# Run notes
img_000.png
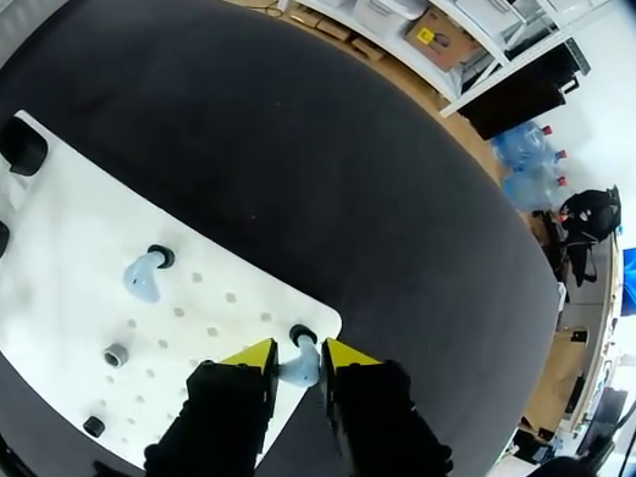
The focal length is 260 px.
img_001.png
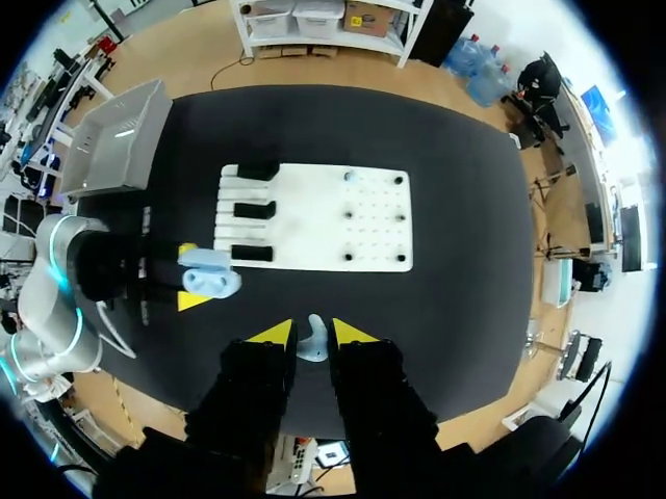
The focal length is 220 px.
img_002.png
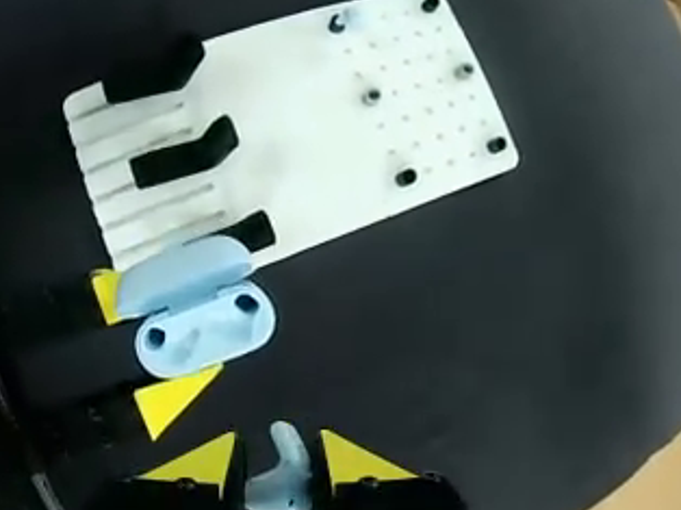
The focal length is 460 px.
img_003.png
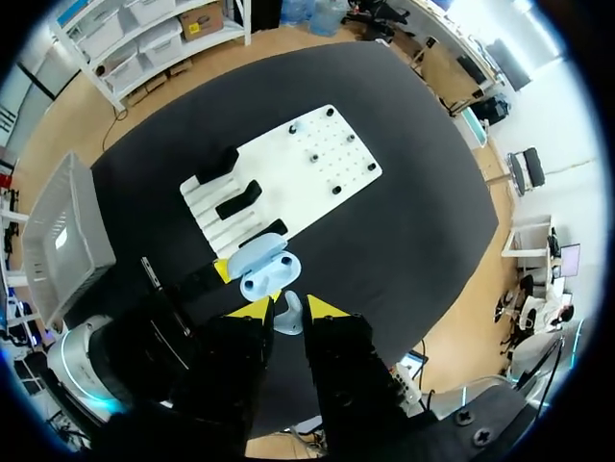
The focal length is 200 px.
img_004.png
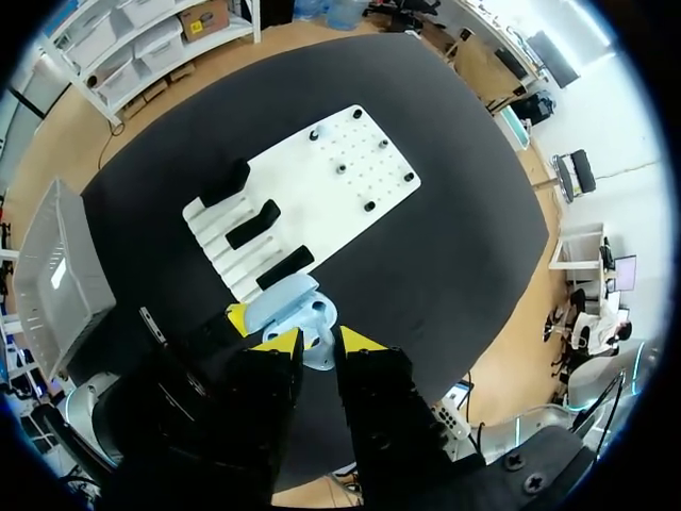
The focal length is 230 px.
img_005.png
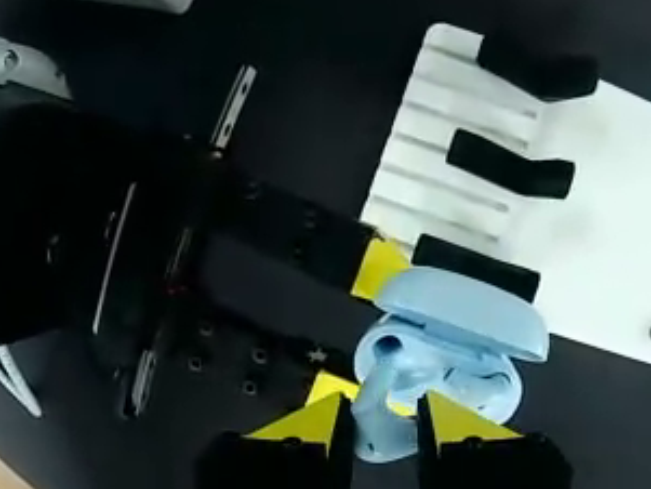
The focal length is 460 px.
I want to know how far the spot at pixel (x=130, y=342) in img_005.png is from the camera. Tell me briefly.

It's roughly 14.6 cm from the lens.

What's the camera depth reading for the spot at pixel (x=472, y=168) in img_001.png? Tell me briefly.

33.5 cm from the camera.

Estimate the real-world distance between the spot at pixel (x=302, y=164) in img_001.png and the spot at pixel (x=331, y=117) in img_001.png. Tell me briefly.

~10.8 cm

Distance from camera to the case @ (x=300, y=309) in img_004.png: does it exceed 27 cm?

no

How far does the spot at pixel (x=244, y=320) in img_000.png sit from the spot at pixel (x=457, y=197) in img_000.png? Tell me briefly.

That's roughly 17.6 cm.

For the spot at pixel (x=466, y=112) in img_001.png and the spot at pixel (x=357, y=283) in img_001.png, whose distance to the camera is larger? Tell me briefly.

The spot at pixel (x=466, y=112) in img_001.png is more distant.

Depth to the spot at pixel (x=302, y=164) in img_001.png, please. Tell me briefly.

That's 31.9 cm.

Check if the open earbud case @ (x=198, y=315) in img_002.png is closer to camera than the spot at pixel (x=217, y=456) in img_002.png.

no

